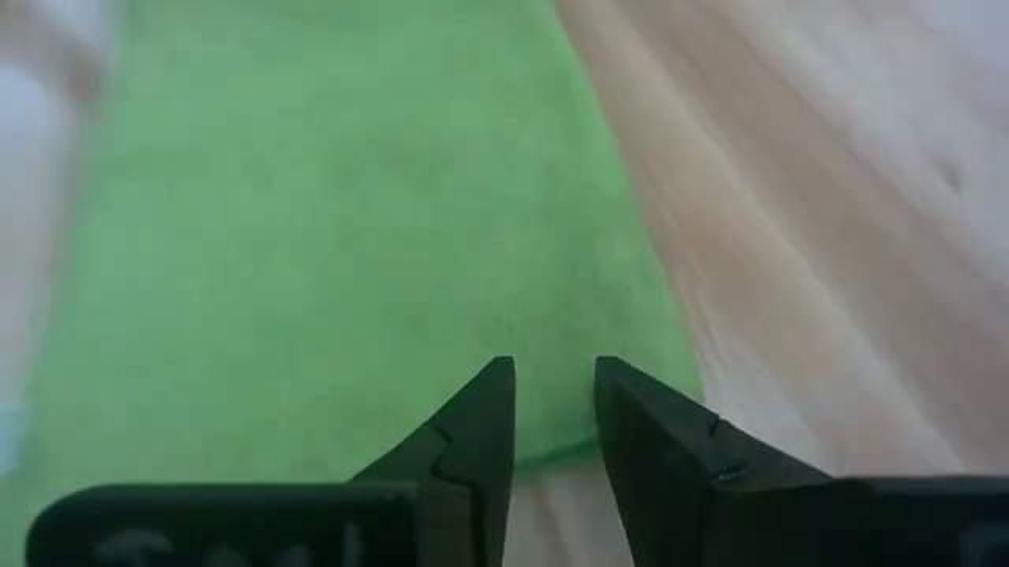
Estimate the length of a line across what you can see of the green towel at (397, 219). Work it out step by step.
Real size: about 18.1 cm
Opposite edges: (57, 286), (624, 175)
Size in pixels = sqrt((624 - 57)^2 + (286 - 175)^2) = 578 px
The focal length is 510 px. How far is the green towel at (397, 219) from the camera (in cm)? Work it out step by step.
Depth = focal length * real size / size in pixels = 510 * 18.1 / 578 = 16.0 cm
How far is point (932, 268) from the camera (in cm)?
13.5
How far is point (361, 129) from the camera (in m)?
0.17
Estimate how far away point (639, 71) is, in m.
0.19
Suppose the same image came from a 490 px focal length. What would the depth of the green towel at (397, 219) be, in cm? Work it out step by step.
Depth = focal length * real size / size in pixels = 490 * 18.1 / 578 = 15.3 cm
